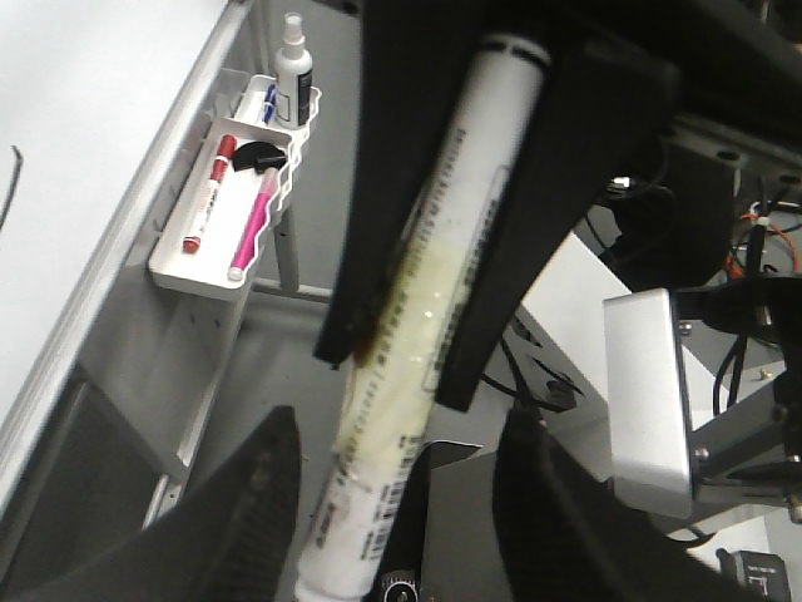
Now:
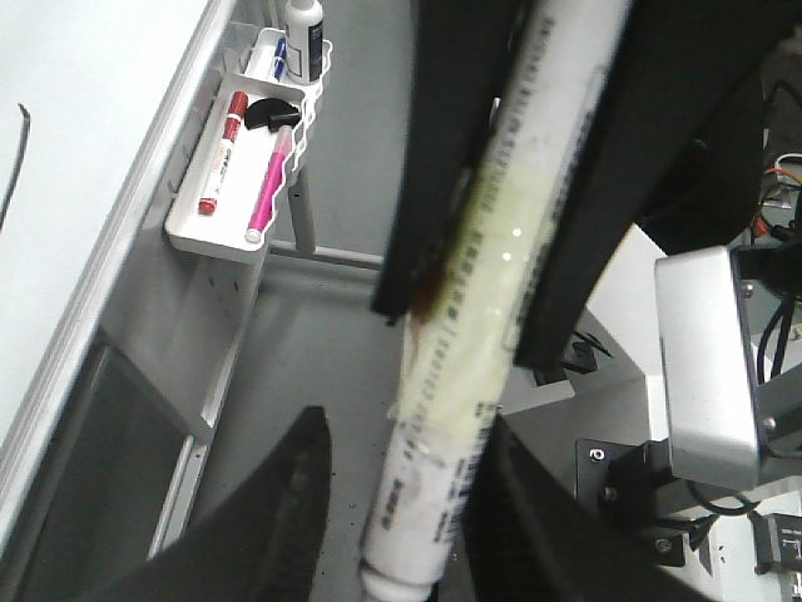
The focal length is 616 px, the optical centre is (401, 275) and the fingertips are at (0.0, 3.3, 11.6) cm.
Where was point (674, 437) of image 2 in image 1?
[615, 466]
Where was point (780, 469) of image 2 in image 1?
[716, 497]
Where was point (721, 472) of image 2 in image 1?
[659, 500]
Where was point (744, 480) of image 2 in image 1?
[680, 508]
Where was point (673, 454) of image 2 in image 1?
[616, 483]
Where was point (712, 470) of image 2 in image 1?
[651, 499]
